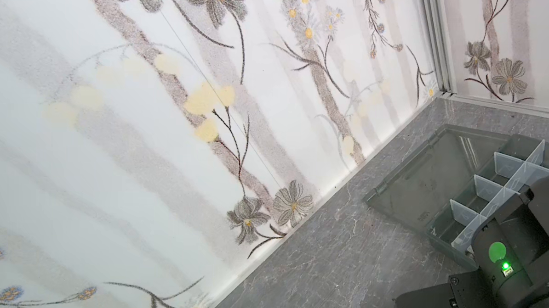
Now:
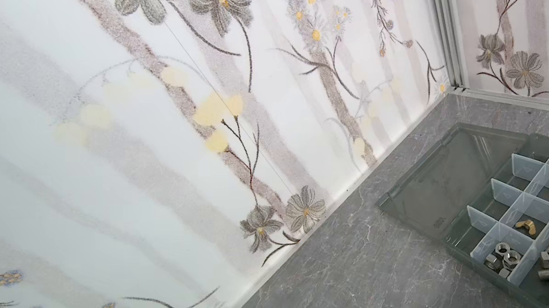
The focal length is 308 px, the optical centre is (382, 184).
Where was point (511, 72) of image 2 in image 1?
[497, 79]
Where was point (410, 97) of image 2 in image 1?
[399, 99]
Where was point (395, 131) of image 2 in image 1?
[384, 131]
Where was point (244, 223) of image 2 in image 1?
[231, 214]
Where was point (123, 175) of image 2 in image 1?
[111, 158]
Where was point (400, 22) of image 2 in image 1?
[391, 26]
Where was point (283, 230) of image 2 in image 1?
[269, 223]
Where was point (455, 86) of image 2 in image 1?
[443, 90]
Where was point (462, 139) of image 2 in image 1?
[448, 140]
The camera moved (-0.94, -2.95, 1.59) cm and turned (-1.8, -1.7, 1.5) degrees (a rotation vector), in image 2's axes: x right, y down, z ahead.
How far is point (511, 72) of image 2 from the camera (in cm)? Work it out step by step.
Same point in image 1: (497, 79)
Lens distortion: small, but non-square pixels can throw off triangulation
Depth by eye ≈ 80.9 cm
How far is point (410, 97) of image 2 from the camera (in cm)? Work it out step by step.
Same point in image 1: (399, 99)
Lens distortion: small
Without the rotation = (399, 99) rotated by (1.8, 1.7, -1.5) degrees = (406, 88)
Disparity in y = 88 - 97 = -9 px, too small to triangulate
Depth by eye ≈ 85.0 cm
